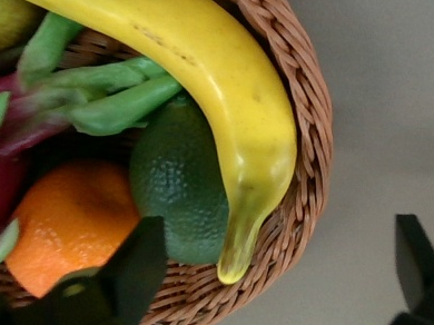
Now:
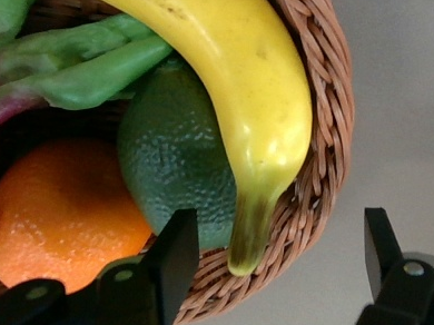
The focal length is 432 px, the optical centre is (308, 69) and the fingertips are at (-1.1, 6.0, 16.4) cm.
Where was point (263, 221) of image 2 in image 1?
[249, 239]
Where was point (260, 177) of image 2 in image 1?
[249, 201]
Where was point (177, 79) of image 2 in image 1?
[185, 113]
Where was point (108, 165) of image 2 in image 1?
[120, 184]
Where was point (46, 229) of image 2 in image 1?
[64, 237]
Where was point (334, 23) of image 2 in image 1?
[318, 75]
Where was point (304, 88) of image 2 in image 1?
[291, 127]
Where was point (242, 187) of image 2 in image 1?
[233, 209]
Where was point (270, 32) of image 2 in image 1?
[265, 80]
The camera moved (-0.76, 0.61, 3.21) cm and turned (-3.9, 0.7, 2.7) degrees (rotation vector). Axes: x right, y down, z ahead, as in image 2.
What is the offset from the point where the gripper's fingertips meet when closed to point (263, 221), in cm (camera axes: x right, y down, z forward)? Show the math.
Match in image 1: (249, 239)
Lens distortion: small
Corrected for the turn = (249, 239) rotated by (3.9, -0.7, -2.7) degrees = (252, 209)
Parallax in y = 209 - 221 = -12 px
Pixels from centre = 209 - 69 = 140 px
Depth = (focal length * move down - pixels from centre * move ahead) / parallax = (432 * 0.61 - 140 * 3.21) / (-12) = (263.52 - 449.4) / (-12) = -185.88 / (-12) = 15.5 cm
Right of the camera = (x - centre x) * depth / focal length = (263 - 308) * 15.5 / 432 = -1.6 cm
Down from the camera = (y - centre y) * depth / focal length = (221 - 69) * 15.5 / 432 = 5.5 cm
From the fingertips = (right, down, depth) - fingertips = (-1.6, 5.5, 15.5) - (-1.1, 6.0, 16.4) = (-0.5, -0.5, -0.9) cm
Would the fingertips close on that exact spot? yes
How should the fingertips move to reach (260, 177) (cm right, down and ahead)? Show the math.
Match in image 1: (249, 201)
Lens distortion: small
Corrected for the turn = (249, 201) rotated by (3.9, -0.7, -2.7) degrees = (250, 172)
Parallax in x = 250 - 260 = -10 px
Pixels from centre = 250 - 308 = -58 px
Depth = (focal length * move right - pixels from centre * move ahead) / parallax = (432 * (-0.76) - (-58) * 3.21) / (-10) = (-328.32 - (-186.18)) / (-10) = -142.14 / (-10) = 14.2 cm
Right of the camera = (x - centre x) * depth / focal length = (260 - 308) * 14.2 / 432 = -1.6 cm
Down from the camera = (y - centre y) * depth / focal length = (177 - 69) * 14.2 / 432 = 3.5 cm
From the fingertips = (right, down, depth) - fingertips = (-1.6, 3.5, 14.2) - (-1.1, 6.0, 16.4) = (-0.5, -2.5, -2.2) cm
Would the fingertips close on that exact spot? no
